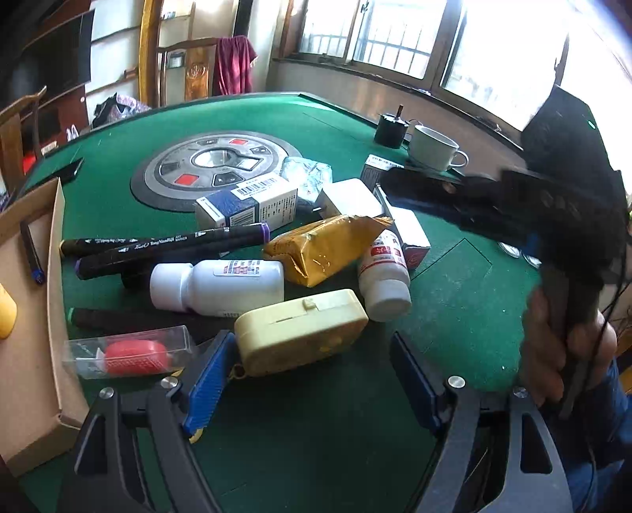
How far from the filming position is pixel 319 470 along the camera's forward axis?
9.5cm

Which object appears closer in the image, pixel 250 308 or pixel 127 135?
pixel 250 308

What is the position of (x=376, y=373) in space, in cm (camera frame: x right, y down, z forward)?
(3.8, 6.6, 13.7)

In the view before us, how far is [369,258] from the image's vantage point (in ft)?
0.518

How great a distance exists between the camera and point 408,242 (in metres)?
0.180

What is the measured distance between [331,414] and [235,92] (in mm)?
1316

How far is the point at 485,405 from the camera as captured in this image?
0.054 metres

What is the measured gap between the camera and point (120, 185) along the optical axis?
0.216 m

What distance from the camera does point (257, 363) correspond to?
0.105 metres

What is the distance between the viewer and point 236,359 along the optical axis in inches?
4.22

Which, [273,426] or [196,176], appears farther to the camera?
[196,176]

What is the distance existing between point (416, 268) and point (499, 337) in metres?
0.106

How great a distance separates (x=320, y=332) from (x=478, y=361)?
0.143 metres

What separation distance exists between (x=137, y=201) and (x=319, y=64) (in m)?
1.683

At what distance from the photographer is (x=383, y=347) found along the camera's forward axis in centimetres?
15.0

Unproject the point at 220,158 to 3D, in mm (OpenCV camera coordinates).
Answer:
(-120, -139, 275)

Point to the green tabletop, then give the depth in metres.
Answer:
(454, 307), 0.182 metres

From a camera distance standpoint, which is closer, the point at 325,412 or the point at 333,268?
the point at 325,412
